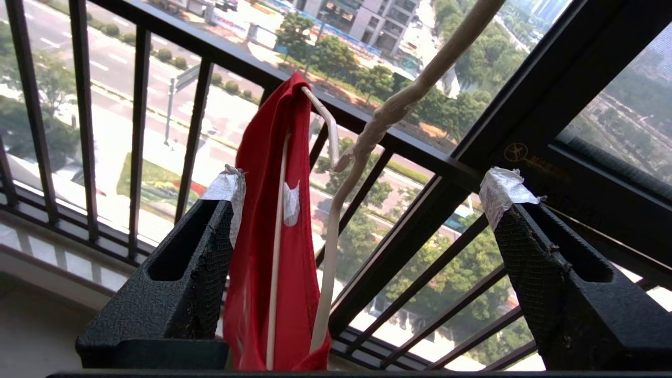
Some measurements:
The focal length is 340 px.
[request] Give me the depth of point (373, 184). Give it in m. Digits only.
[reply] 0.689
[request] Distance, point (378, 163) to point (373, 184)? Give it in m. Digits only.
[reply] 0.048
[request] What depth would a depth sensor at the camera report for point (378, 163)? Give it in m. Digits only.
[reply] 0.663
